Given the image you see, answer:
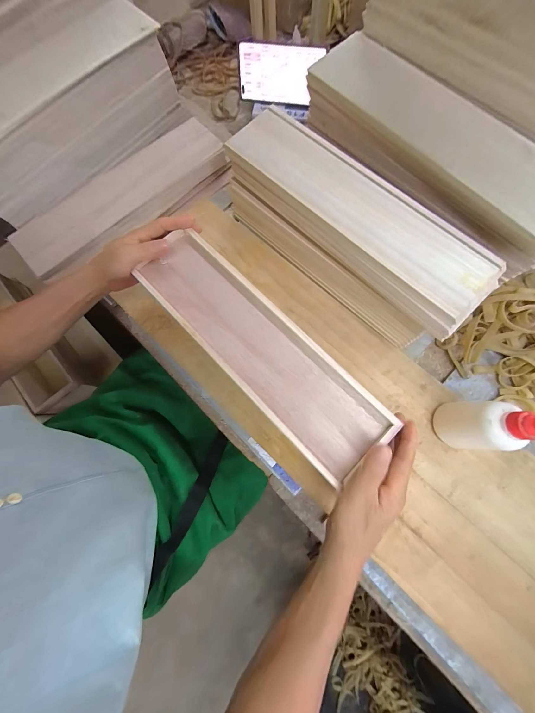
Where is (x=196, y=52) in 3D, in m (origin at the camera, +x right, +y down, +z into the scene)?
(-0.172, -0.734, 0.606)

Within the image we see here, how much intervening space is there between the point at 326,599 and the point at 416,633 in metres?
0.212

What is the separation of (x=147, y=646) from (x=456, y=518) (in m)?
1.103

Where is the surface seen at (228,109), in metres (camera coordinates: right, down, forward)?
(-0.088, -0.560, 0.569)

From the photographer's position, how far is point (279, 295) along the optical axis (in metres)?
0.435

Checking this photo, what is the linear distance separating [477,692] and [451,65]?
78.8cm

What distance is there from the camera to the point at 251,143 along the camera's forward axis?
34.6cm

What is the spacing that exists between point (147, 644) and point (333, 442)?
3.677 feet

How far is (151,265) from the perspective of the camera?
0.352 meters

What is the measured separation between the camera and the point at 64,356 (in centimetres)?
66.6

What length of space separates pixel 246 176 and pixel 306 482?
45.8 cm

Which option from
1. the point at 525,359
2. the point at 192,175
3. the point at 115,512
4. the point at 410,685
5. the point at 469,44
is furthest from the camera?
the point at 410,685

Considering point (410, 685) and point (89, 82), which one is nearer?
point (89, 82)

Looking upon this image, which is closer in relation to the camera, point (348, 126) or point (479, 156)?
point (479, 156)

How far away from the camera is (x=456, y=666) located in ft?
1.031

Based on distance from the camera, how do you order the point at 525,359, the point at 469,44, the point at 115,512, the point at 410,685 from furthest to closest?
1. the point at 410,685
2. the point at 525,359
3. the point at 469,44
4. the point at 115,512

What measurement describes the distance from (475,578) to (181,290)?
0.542 m

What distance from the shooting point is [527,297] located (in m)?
0.375

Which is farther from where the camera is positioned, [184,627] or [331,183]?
[184,627]

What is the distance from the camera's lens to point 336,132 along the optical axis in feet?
1.268

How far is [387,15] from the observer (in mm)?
337

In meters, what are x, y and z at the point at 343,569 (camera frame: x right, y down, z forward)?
(0.072, 0.202, 0.237)

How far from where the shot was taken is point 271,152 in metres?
0.340
